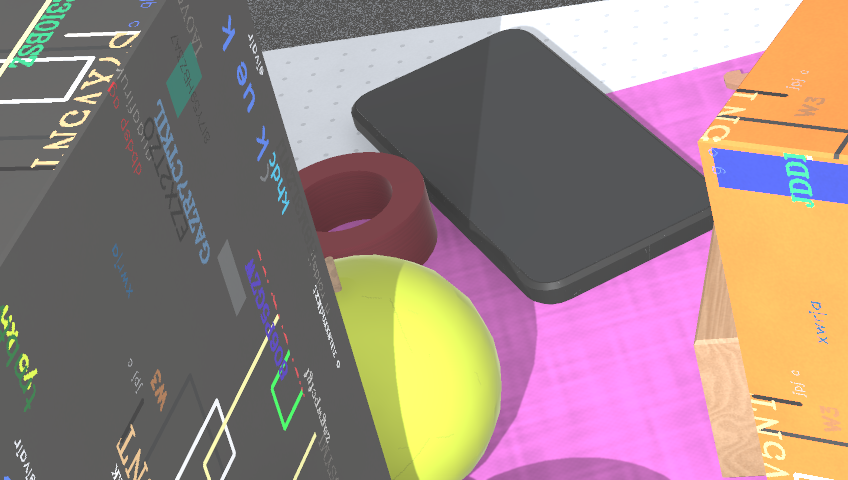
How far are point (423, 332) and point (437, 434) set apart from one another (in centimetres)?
2.7

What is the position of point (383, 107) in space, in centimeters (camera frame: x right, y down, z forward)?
(-1.3, -4.4, 97.8)

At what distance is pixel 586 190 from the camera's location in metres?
0.913

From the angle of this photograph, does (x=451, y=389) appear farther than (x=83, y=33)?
Yes

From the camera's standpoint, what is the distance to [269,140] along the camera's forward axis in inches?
26.96

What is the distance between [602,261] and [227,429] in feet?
0.801

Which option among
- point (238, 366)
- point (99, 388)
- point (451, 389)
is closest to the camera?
point (99, 388)

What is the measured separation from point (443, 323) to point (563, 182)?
141 millimetres

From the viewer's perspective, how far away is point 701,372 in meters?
0.780

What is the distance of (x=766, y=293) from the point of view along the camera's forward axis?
2.125 ft

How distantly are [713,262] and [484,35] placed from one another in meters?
0.240

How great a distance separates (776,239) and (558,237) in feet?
0.860

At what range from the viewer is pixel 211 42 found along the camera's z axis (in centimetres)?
65.5

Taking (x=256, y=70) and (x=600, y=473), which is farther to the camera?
(x=600, y=473)

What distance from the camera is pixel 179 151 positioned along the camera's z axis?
63.9 centimetres

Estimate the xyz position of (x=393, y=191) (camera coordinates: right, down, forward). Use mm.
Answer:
(-9, -15, 917)

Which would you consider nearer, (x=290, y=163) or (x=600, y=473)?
(x=290, y=163)

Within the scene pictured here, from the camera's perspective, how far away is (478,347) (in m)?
0.796

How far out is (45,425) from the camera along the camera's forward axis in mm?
580

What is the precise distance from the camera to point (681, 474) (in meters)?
0.808

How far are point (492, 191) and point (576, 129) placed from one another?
38mm

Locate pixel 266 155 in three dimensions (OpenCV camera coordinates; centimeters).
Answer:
(-3.6, -2.0, 68.3)

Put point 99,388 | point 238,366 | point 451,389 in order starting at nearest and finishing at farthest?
point 99,388 < point 238,366 < point 451,389
